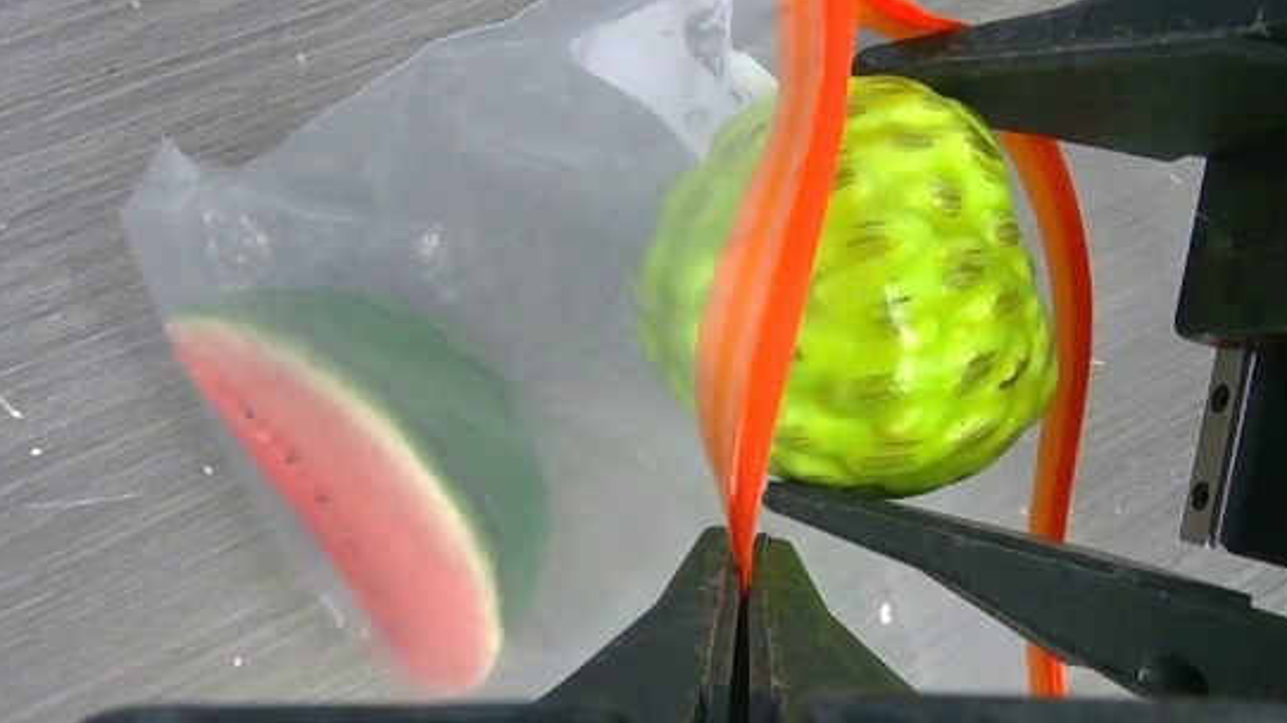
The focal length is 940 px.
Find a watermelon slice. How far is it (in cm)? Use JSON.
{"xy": [388, 438], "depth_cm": 35.0}
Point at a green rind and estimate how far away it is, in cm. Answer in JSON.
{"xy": [388, 355], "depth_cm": 35.3}
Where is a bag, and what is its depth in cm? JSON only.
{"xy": [479, 319], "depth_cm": 36.1}
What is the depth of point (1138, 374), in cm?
43.6
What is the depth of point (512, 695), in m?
0.371
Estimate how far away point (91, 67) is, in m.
0.325
